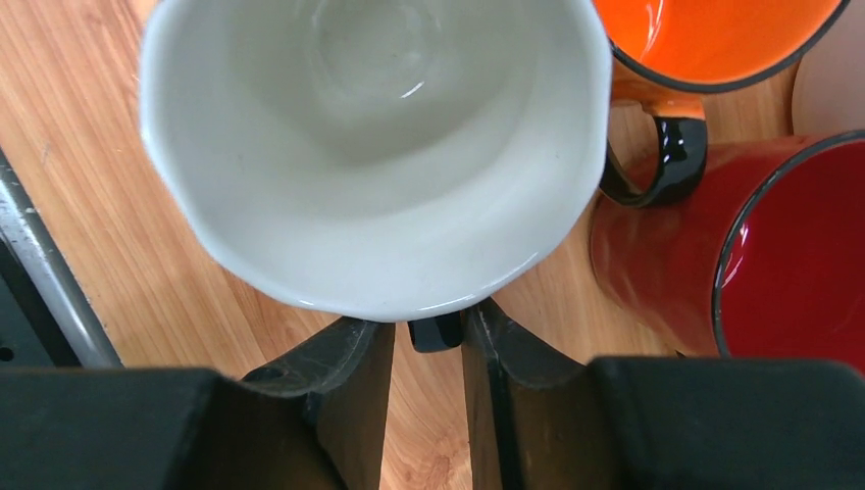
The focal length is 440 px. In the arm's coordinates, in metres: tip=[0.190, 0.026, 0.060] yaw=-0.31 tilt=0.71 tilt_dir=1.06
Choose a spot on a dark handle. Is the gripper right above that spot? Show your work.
Dark handle: at (437, 335)
Going straight down, the gripper lands at: (410, 295)
Offset right in the picture: about 0.005 m
Offset up in the picture: about -0.005 m
Picture right, in the arm's axes = (cos(yaw), sin(yaw)) = (cos(-0.31), sin(-0.31)) = (0.952, -0.305)
Picture up, in the arm's axes = (-sin(yaw), cos(yaw)) = (0.305, 0.952)
Move = offset right * picture right + offset up * picture up = 0.005 * (0.952, -0.305) + (-0.005) * (0.305, 0.952) = (0.003, -0.006) m
Target = tip + move = (0.190, 0.026) + (0.003, -0.006) = (0.193, 0.020) m
Distance to move = sqrt(0.003^2 + (-0.006)^2) = 0.007 m
Lined up (within 0.02 m)? 0.007 < 0.02, so yes
